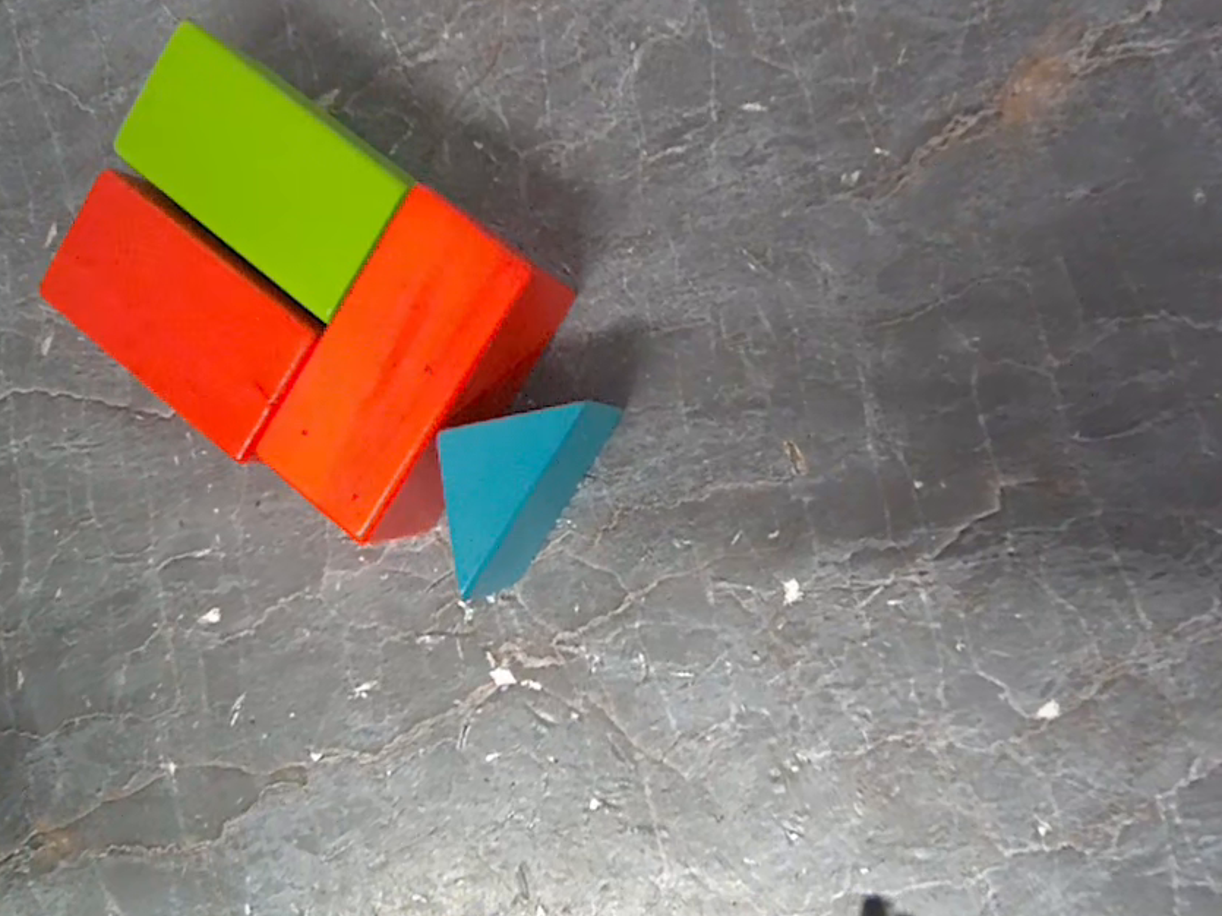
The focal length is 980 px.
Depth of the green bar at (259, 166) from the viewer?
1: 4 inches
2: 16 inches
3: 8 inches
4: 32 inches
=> 3
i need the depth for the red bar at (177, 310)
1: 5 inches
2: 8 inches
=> 2
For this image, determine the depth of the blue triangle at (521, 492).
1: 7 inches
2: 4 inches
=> 1
